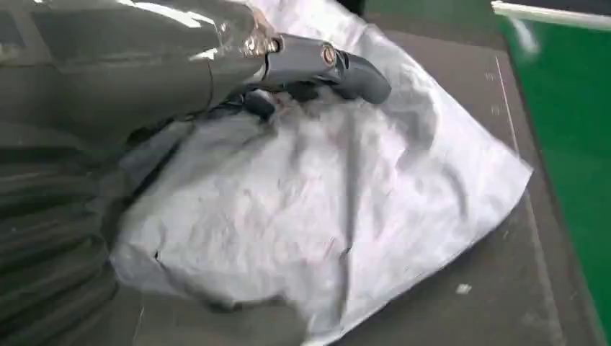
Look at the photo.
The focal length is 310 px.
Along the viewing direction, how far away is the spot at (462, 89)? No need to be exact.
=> 21 cm
